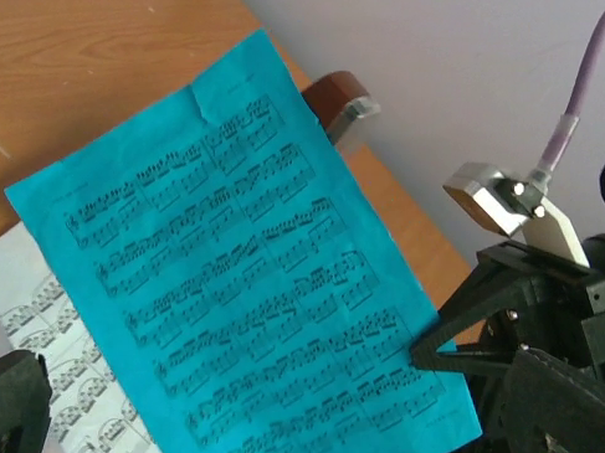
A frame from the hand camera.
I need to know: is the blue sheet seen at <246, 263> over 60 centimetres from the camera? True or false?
False.
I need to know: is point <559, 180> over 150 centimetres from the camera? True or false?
False.
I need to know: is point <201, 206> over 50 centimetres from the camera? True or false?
False.
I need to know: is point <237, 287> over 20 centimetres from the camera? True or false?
True.
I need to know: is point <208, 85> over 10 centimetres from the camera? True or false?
True.
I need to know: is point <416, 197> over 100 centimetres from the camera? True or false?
False.
